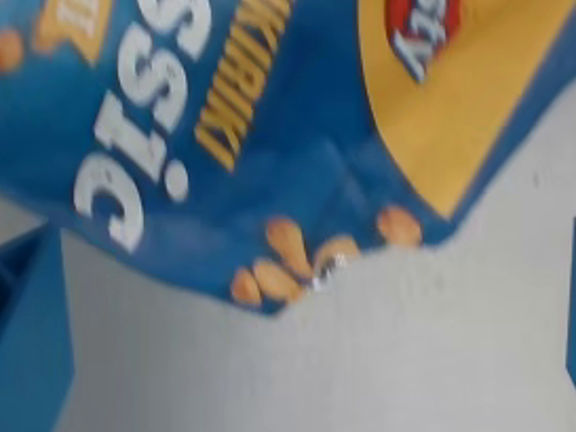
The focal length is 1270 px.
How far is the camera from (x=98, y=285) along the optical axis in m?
0.34

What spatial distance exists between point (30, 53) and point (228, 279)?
0.07 metres

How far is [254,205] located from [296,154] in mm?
16

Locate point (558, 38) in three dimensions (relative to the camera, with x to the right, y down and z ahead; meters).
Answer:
(0.059, -0.039, 0.279)

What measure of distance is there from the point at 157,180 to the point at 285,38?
0.05 metres

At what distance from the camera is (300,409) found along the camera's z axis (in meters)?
0.36

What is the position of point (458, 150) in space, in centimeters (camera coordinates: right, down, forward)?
(3.9, -1.5, 28.9)

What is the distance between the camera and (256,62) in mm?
297

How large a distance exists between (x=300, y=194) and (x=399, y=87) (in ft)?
0.11

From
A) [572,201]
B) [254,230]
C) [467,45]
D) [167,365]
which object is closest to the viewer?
[467,45]

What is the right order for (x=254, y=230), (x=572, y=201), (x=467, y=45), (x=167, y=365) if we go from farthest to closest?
(x=167, y=365) → (x=572, y=201) → (x=254, y=230) → (x=467, y=45)

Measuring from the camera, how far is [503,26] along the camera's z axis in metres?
0.28

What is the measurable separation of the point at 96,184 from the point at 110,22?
39 mm

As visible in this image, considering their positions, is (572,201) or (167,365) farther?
(167,365)

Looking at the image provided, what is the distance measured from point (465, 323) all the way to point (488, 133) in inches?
2.97

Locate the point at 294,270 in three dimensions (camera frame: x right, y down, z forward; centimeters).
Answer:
(0.2, 1.3, 30.6)

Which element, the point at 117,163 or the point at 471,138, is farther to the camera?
the point at 117,163

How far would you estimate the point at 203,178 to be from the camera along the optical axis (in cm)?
30.5

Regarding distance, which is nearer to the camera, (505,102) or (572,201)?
(505,102)

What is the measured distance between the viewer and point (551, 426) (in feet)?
1.17

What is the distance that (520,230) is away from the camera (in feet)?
1.10

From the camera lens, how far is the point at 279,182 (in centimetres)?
30.0

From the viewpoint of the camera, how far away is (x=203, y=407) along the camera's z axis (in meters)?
0.36
